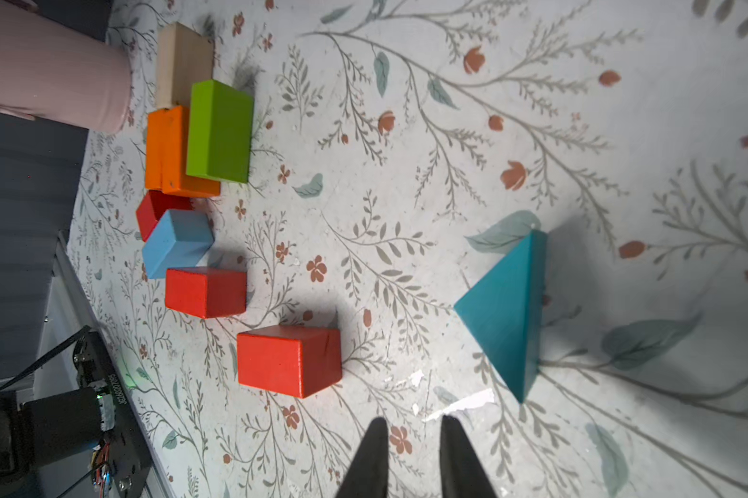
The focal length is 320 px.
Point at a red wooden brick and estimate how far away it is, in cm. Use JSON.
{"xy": [289, 360], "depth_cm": 17.3}
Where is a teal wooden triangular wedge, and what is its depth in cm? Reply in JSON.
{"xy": [506, 310], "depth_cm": 11.1}
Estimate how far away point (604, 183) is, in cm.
12.3
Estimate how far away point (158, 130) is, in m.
0.26
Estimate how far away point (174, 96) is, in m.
0.25
